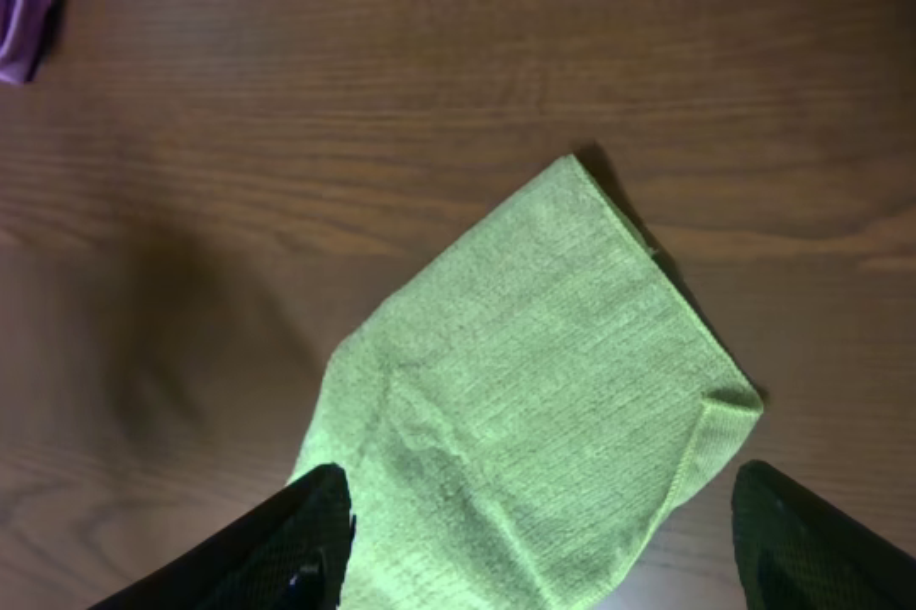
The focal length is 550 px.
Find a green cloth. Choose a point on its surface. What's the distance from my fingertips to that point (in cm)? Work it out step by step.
Where the fingertips would meet: at (533, 504), depth ≈ 9.5 cm
Green cloth: at (541, 404), depth ≈ 31.5 cm
Ahead = object depth - fingertip depth = 31.5 - 9.5 = 22.0 cm
Right of the fingertips ≈ 0.4 cm
Down from the fingertips ≈ 2.3 cm
Total distance = √(ahead² + right² + down²) = √(22.0² + 0.4² + 2.3²) = 22.1 cm
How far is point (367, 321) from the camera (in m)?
0.343
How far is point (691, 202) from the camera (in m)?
0.294
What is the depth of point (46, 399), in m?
0.423
